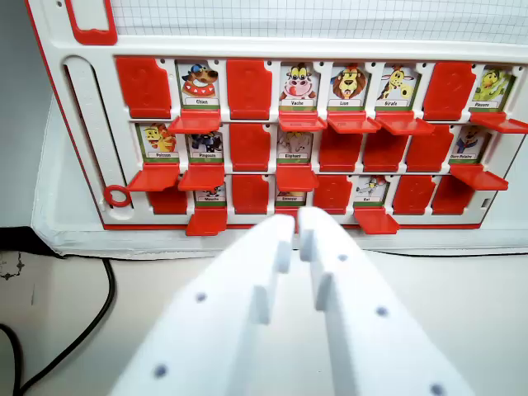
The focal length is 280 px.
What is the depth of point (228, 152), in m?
0.204
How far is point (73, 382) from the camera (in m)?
0.216
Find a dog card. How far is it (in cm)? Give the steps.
Position in the image: (196, 78)
Opposite edges: (179, 86), (218, 84)
Apparent size = sqrt((218 - 179)^2 + (86 - 84)^2) = 39 px
Actual size ≈ 2.5 cm
Depth = focal length * actual size / apparent size = 280 * 2.5 / 39 = 17.9 cm
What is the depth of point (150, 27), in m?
0.162
